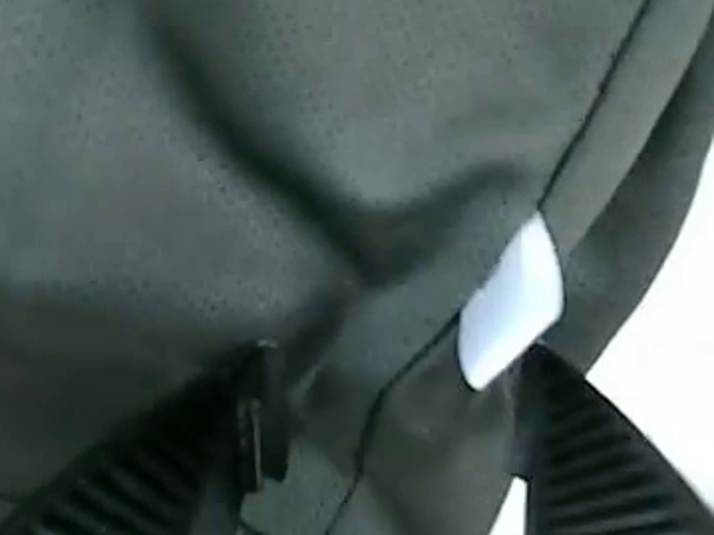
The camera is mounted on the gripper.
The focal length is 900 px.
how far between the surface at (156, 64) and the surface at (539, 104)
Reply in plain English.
1.9 inches
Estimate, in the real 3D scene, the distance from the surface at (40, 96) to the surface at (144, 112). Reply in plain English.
I'd say 0.5 inches.
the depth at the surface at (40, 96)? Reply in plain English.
I'd say 4.3 inches.
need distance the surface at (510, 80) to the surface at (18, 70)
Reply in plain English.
~2.3 inches
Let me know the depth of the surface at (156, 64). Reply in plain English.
Depth: 4.3 inches.
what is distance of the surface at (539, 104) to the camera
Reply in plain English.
Somewhere near 4.3 inches.
